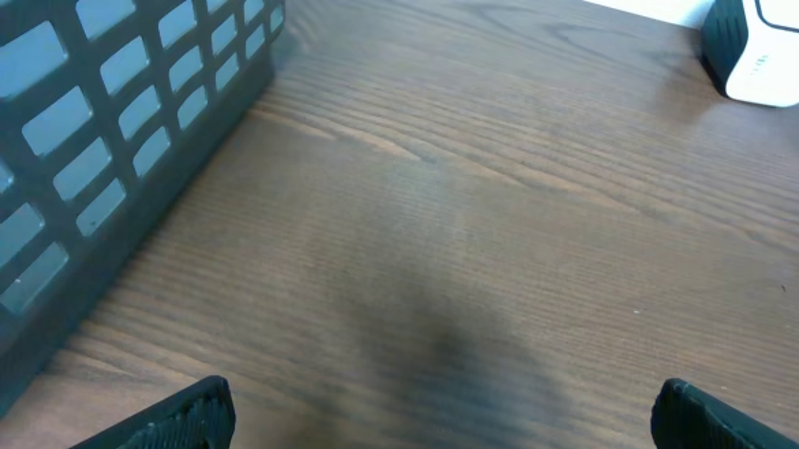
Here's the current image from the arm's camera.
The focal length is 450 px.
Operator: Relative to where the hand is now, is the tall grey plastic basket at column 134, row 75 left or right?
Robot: For the tall grey plastic basket at column 134, row 75, it's left.
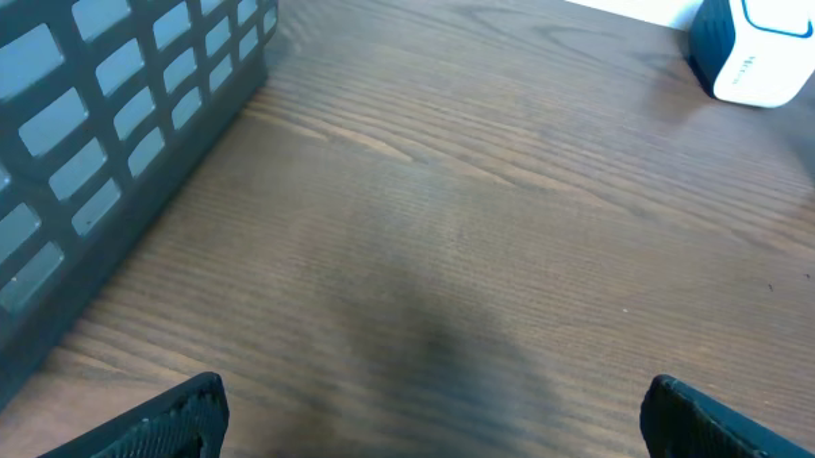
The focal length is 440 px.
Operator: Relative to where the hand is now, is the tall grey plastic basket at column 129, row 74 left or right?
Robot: For the tall grey plastic basket at column 129, row 74, it's left.
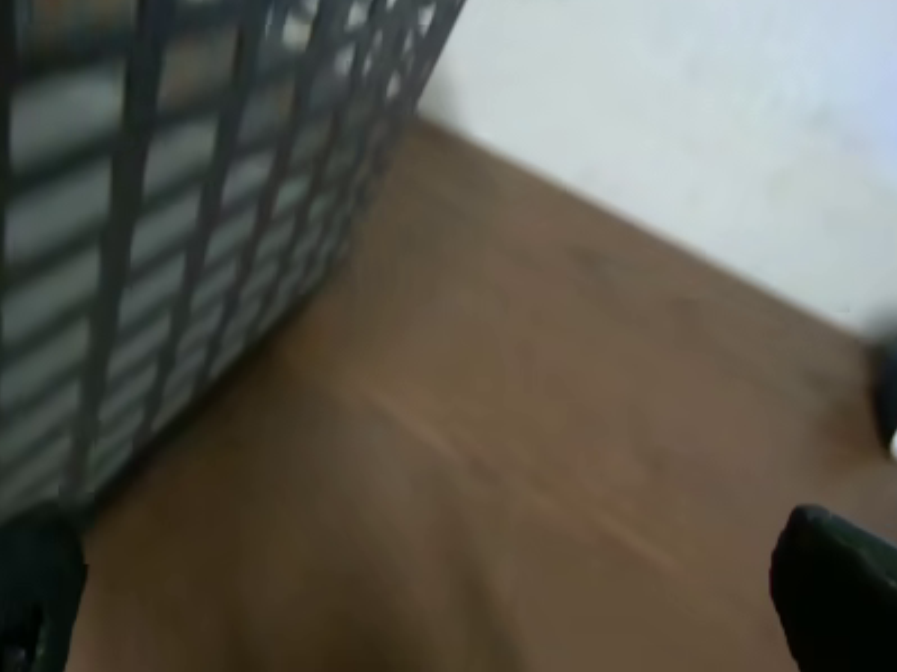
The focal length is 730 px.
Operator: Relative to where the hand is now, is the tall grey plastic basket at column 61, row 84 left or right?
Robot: For the tall grey plastic basket at column 61, row 84, it's left.
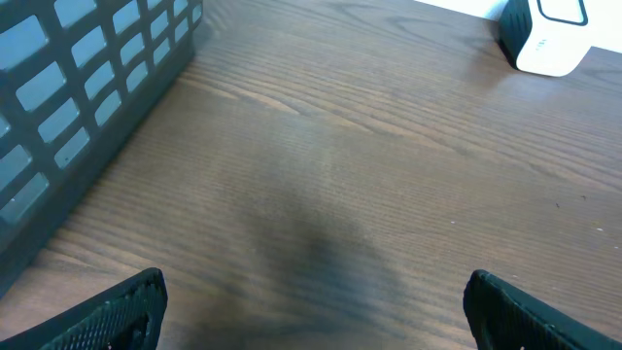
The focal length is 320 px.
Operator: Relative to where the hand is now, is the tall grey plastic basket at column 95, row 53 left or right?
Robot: For the tall grey plastic basket at column 95, row 53, it's left.
